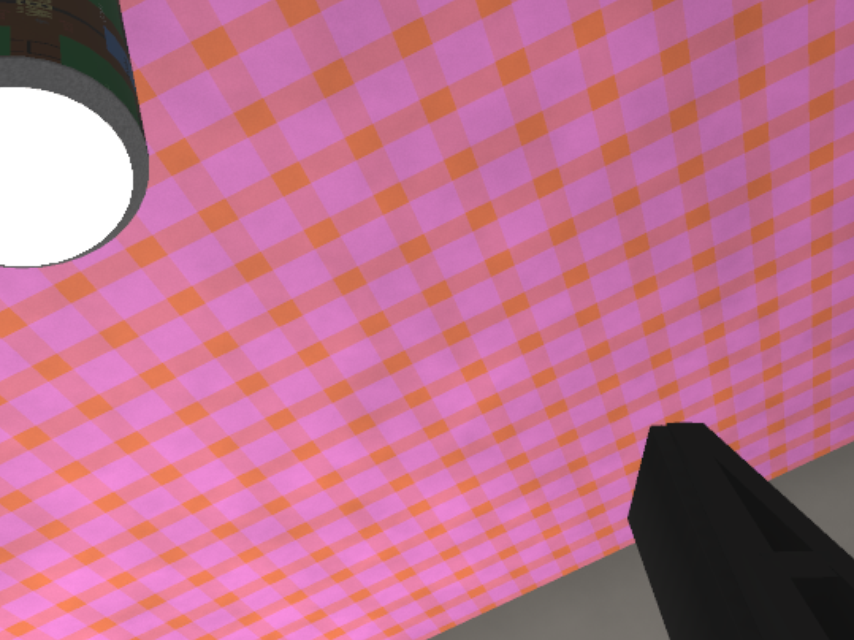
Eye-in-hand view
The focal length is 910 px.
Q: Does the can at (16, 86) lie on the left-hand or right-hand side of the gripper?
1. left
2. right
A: 1. left
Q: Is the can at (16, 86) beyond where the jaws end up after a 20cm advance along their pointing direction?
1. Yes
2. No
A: 2. No
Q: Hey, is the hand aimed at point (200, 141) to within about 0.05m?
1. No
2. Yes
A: 1. No
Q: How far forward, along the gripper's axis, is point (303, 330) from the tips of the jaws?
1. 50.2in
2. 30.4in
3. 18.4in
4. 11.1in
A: 4. 11.1in
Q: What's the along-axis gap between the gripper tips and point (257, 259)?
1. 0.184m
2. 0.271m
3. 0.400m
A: 2. 0.271m
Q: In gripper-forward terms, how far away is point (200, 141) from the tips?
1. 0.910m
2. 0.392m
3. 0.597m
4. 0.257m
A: 4. 0.257m
